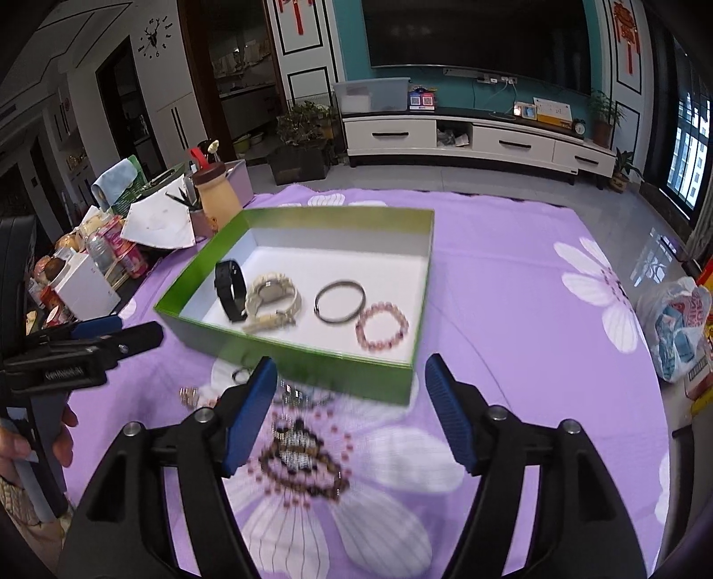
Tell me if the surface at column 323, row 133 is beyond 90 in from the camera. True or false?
False
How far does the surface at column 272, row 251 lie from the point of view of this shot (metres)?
Approximately 0.412 m.
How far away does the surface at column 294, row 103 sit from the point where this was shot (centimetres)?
177.6 cm.
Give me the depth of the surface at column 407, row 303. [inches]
Somewhere near 11.9 in.
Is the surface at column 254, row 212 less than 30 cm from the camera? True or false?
False
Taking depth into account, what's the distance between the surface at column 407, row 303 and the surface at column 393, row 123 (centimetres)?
They're about 163.3 cm apart.
